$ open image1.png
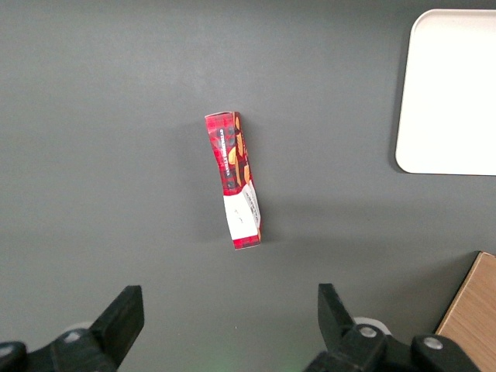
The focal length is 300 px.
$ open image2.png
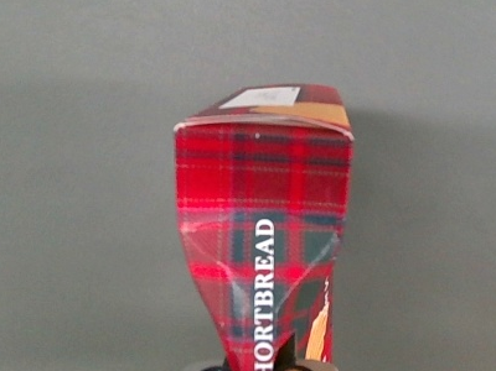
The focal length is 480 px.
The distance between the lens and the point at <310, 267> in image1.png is 59 cm.
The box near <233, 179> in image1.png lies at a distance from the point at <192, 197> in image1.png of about 14 cm.
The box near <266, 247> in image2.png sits 12 cm from the camera.
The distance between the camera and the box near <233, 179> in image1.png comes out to 46 cm.
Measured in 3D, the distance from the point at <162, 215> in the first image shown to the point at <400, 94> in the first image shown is 48 cm.
